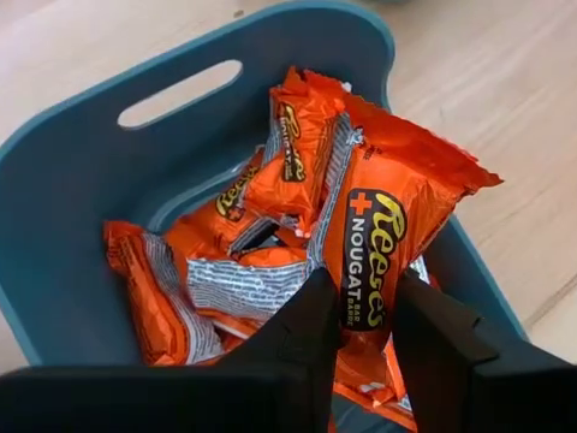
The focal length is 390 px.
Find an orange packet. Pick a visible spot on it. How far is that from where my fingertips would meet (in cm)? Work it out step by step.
Where the fingertips would meet: at (360, 288), depth ≈ 11.0 cm
Orange packet: at (285, 188), depth ≈ 15.7 cm
Ahead = object depth - fingertip depth = 15.7 - 11.0 = 4.7 cm
Right of the fingertips ≈ -2.6 cm
Down from the fingertips ≈ -3.2 cm
Distance = sqrt(ahead^2 + right^2 + down^2) = sqrt(4.7^2 + (-2.6)^2 + (-3.2)^2) = 6.3 cm
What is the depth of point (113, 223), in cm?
16.6
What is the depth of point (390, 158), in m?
0.10
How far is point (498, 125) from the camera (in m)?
0.22
